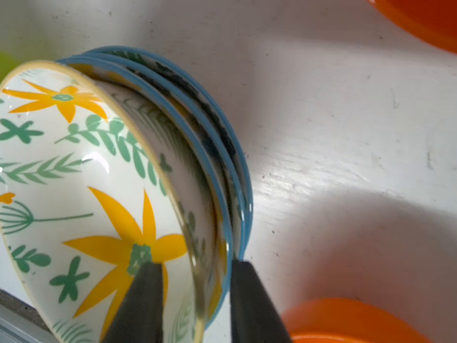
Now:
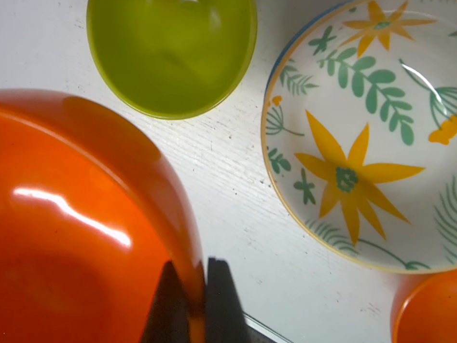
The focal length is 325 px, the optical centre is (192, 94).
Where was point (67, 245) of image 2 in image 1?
out of view
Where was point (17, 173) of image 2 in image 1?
out of view
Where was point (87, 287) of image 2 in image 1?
out of view
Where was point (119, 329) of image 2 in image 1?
out of view
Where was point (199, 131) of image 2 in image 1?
hidden
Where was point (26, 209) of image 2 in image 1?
out of view
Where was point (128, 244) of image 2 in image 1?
out of view
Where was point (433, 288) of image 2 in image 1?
out of view
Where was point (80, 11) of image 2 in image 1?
out of view
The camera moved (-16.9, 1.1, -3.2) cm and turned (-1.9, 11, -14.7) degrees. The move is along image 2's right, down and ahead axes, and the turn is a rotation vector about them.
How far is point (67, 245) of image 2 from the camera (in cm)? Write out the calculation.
Match in image 1: out of view, so can't triangulate
Depth by eye ~ 13.0 cm
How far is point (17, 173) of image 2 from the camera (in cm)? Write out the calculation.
Match in image 1: out of view, so can't triangulate
Depth by eye ~ 12.3 cm
